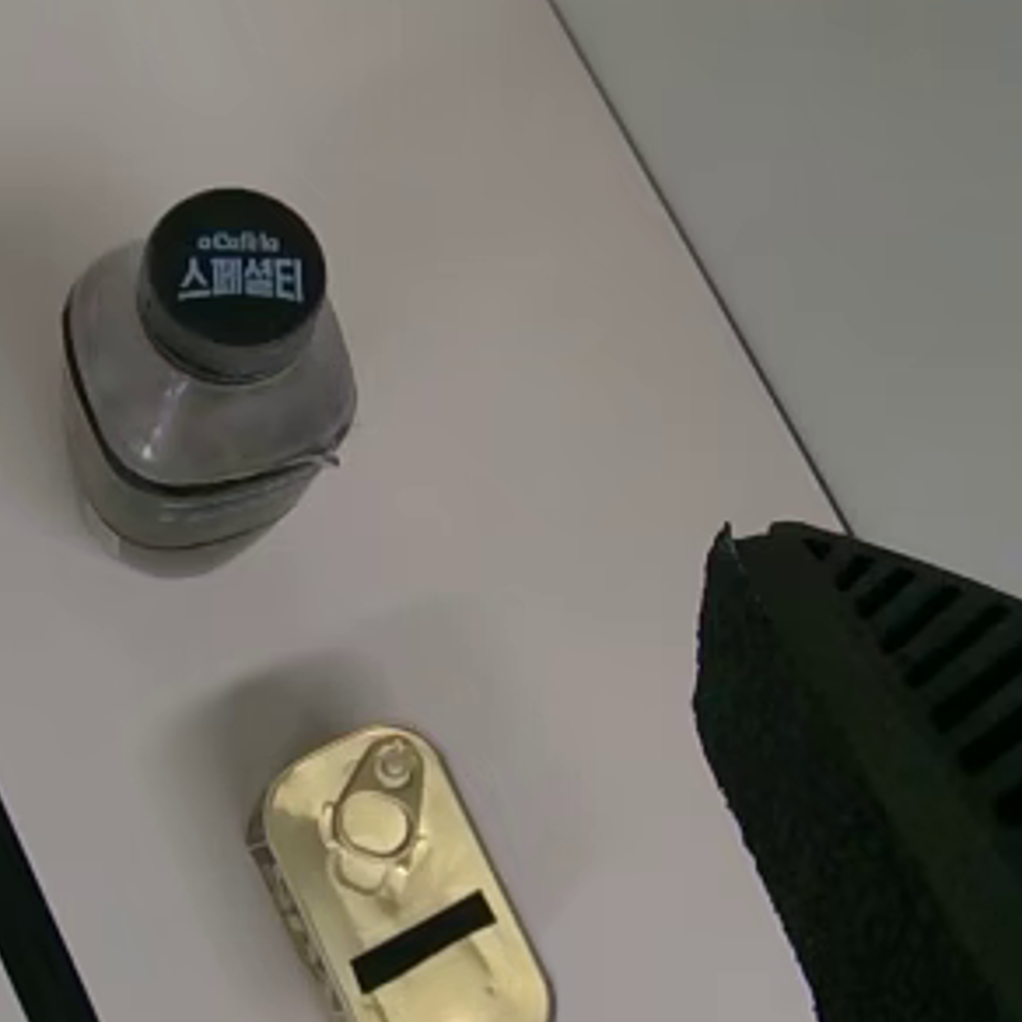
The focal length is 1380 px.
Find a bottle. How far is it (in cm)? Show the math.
Position in the image: (201, 393)
Edges: (70, 411), (344, 338)
Size in the image = √((344 - 70)² + (411 - 338)²) = 284 px
Real size ≈ 6.8 cm
Distance from the camera = focal length · real size / size in the image = 1380 · 6.8 / 284 = 33.0 cm
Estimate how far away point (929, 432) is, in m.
0.447
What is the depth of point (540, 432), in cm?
47.9
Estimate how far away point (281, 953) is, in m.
0.411
